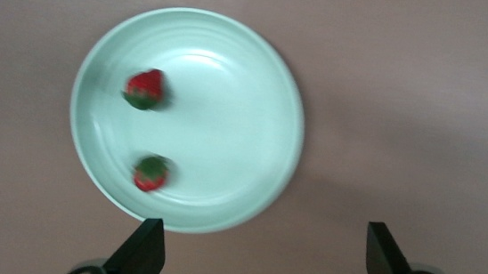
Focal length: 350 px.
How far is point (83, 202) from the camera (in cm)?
33.7
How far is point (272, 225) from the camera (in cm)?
34.2
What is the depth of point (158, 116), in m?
0.318
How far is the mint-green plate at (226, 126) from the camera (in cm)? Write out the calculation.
Actual size ≈ 20.1 cm
Edges: (70, 120), (303, 120)
Apparent size = 303 - 70 = 233 px
Depth = focal length * actual size / apparent size = 350 * 20.1 / 233 = 30.2 cm
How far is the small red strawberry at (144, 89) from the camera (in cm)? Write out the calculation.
Actual size ≈ 2.9 cm
Edges: (126, 89), (162, 89)
Apparent size = 162 - 126 = 36 px
Depth = focal length * actual size / apparent size = 350 * 2.9 / 36 = 28.2 cm
